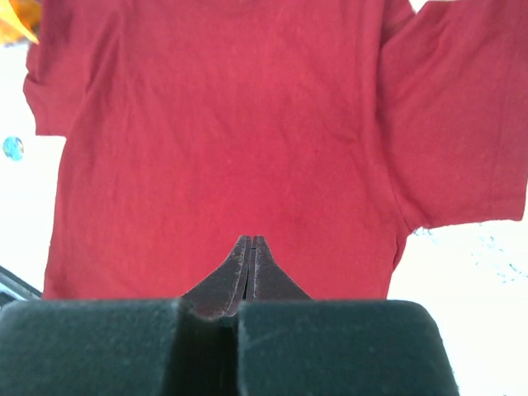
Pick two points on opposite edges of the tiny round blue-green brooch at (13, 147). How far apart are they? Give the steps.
True size ~ 3.9 cm
Edges: (13, 136), (13, 160)
Apparent size = 160 - 136 = 24 px
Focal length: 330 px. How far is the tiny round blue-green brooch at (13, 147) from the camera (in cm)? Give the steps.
Depth = focal length * true size / apparent size = 330 * 3.9 / 24 = 53.6 cm
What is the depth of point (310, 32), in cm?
31.8
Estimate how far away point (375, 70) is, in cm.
29.5
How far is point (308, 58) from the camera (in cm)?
32.3
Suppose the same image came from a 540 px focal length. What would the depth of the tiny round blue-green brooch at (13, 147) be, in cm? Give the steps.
Depth = focal length * true size / apparent size = 540 * 3.9 / 24 = 87.8 cm
